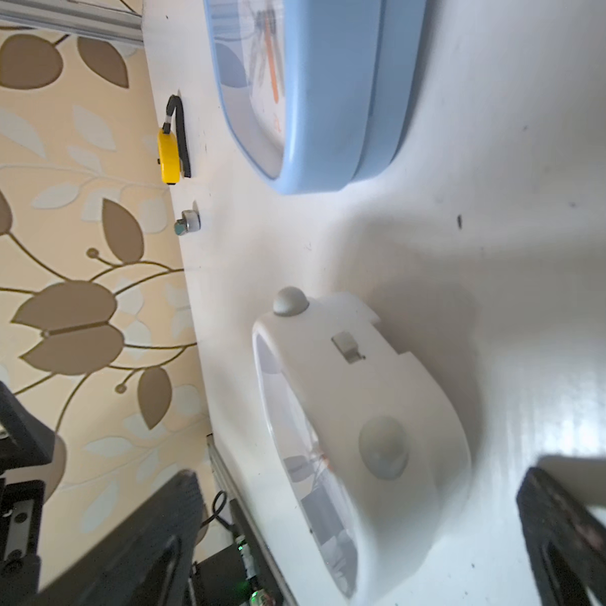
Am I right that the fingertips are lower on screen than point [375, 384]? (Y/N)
Y
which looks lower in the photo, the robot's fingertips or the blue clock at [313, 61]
the robot's fingertips
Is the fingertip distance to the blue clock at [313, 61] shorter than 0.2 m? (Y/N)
Y
